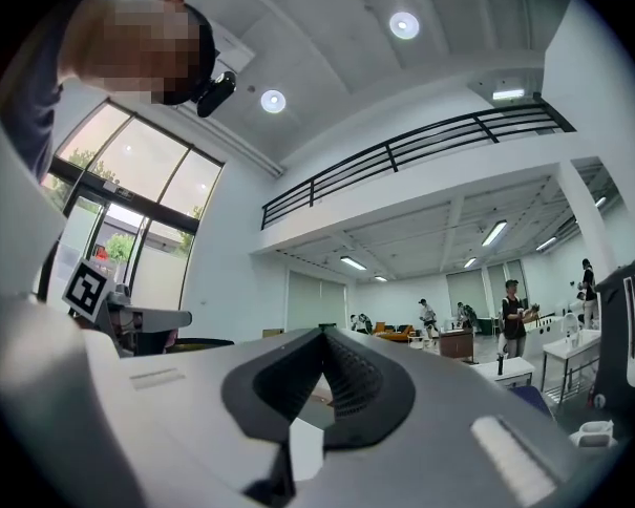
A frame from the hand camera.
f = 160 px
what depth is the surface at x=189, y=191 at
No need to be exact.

267 cm

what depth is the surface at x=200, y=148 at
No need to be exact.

284 cm

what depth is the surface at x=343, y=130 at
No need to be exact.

289 cm

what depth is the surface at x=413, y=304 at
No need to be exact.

484 cm

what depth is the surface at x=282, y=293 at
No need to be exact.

392 cm

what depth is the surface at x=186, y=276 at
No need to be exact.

235 cm

